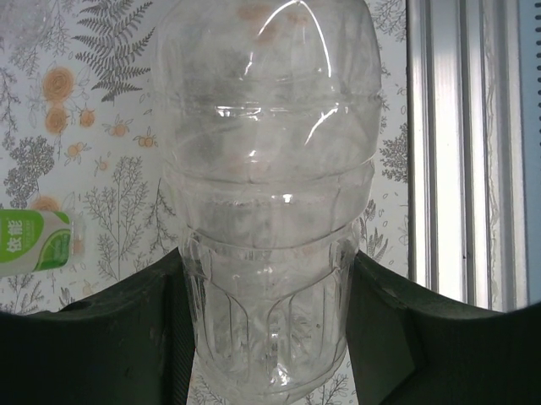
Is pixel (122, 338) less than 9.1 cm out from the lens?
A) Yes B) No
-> A
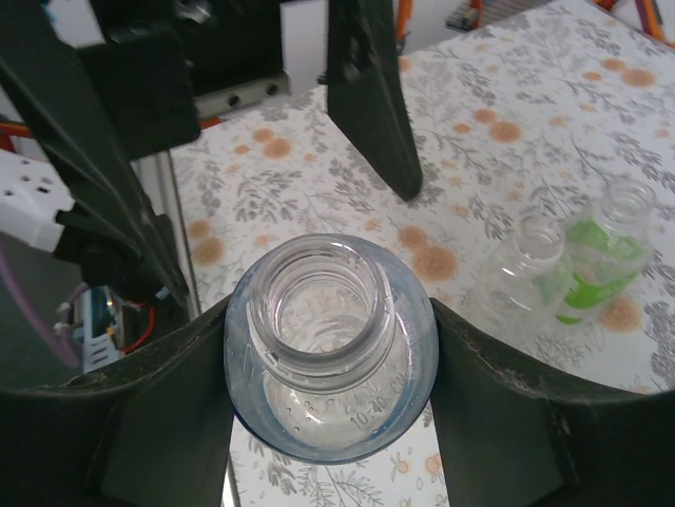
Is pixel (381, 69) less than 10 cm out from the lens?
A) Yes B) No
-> B
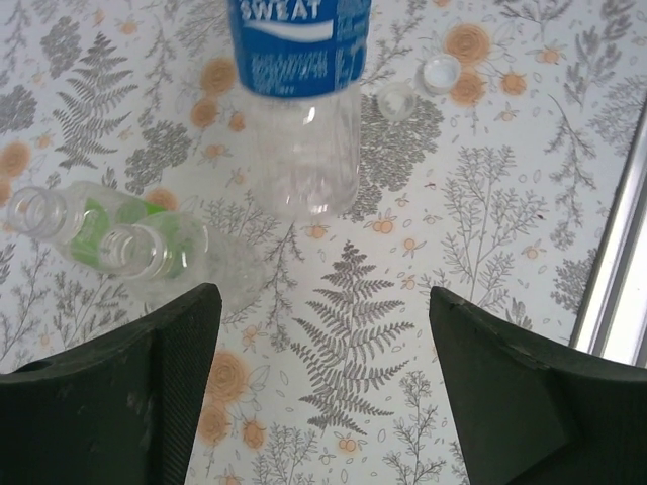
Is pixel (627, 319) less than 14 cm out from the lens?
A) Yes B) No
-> B
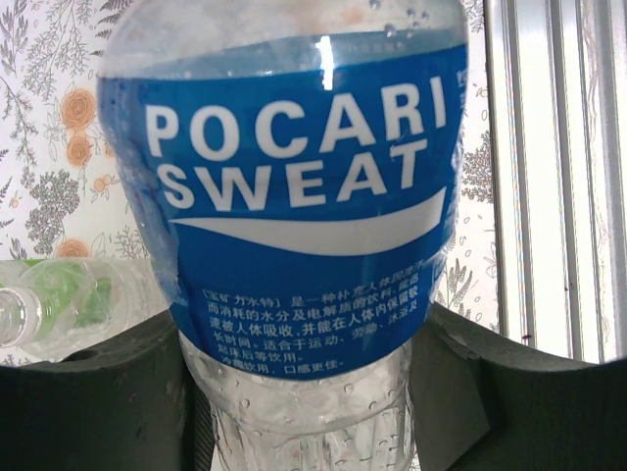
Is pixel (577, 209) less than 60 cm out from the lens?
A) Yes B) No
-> A
